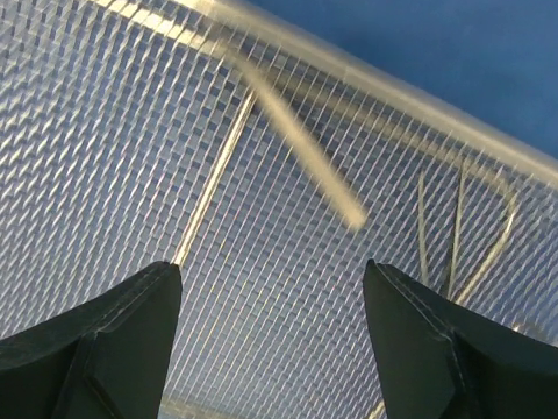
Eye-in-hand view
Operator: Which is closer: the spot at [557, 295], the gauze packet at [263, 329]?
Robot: I can't find the gauze packet in this picture.
Operator: i need the depth for the spot at [530, 29]
Round it.
Robot: 20 centimetres.
Operator: If I'm looking through this camera, how far away is the spot at [480, 321]? Round it.
Robot: 9 centimetres.
